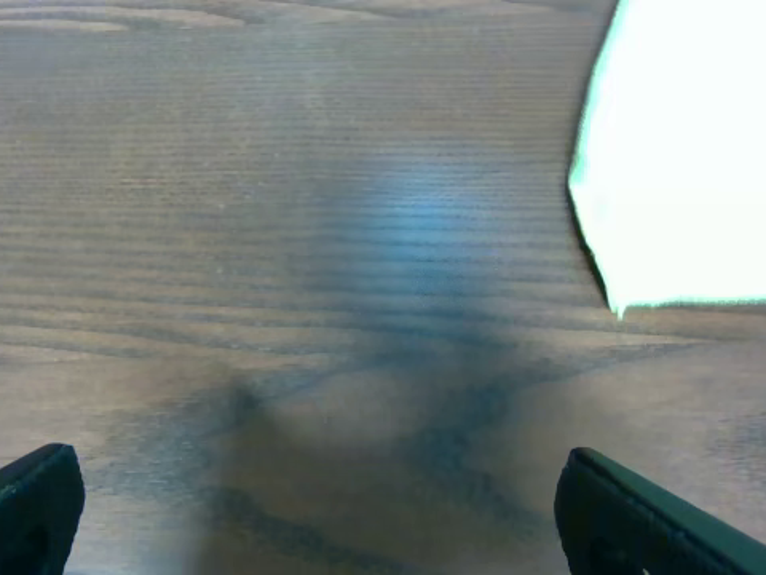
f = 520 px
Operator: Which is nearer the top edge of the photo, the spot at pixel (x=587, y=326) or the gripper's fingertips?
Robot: The spot at pixel (x=587, y=326) is nearer the top of the photo than the gripper's fingertips.
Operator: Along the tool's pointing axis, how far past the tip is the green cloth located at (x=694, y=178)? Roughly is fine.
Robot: 14 centimetres from the fingertips.
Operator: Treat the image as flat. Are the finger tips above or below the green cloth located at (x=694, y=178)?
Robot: The finger tips appear below the green cloth located at (x=694, y=178) in the image.
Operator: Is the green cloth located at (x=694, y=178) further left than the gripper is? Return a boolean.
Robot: false
